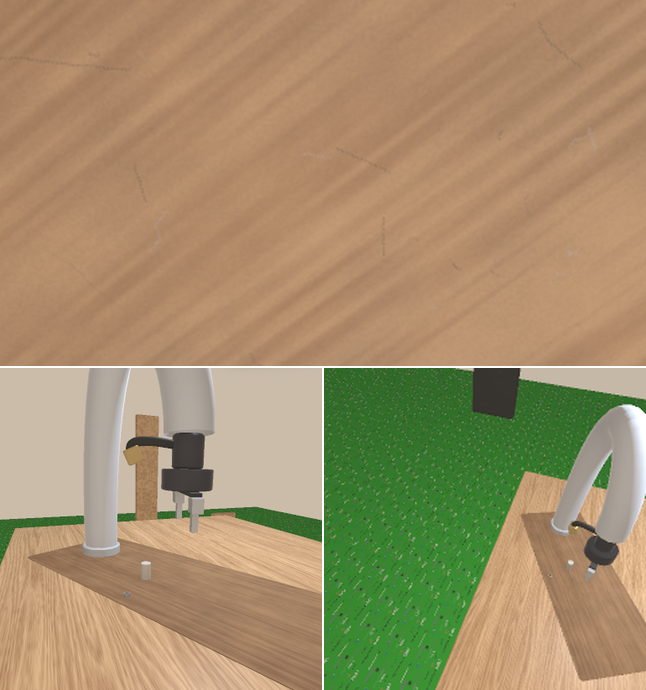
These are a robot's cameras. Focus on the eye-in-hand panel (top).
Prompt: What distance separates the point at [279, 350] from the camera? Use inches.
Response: Approximately 10.2 inches.

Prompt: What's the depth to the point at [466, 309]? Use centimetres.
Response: Approximately 26.0 centimetres.

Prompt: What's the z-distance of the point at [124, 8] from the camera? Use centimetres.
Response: Approximately 22.0 centimetres.

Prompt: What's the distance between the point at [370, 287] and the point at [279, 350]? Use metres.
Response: Approximately 0.024 metres.

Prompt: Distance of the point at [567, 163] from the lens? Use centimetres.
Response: Approximately 24.6 centimetres.

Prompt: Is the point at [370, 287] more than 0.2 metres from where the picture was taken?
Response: Yes.

